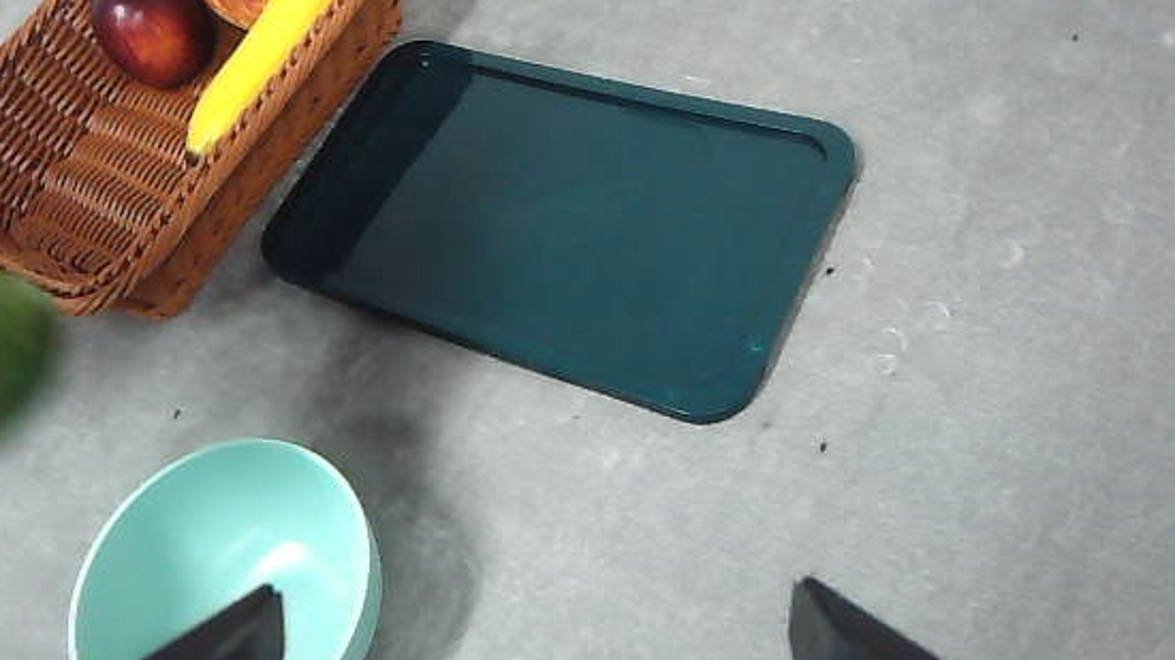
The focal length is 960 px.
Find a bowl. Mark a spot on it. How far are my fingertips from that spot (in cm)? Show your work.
Where the fingertips would meet: at (543, 612), depth ~ 12.3 cm
Bowl: at (223, 556), depth ~ 42.0 cm
Ahead = object depth - fingertip depth = 42.0 - 12.3 = 29.7 cm
Right of the fingertips ~ -13.7 cm
Down from the fingertips ~ 4.7 cm
Distance = sqrt(ahead**2 + right**2 + down**2) = sqrt(29.7**2 + (-13.7)**2 + 4.7**2) = 33.0 cm
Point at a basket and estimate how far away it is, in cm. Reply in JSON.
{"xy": [73, 171], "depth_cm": 56.2}
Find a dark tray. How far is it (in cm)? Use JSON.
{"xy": [562, 225], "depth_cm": 46.4}
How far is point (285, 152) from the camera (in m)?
0.515
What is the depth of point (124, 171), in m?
0.552
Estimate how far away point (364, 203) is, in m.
0.501
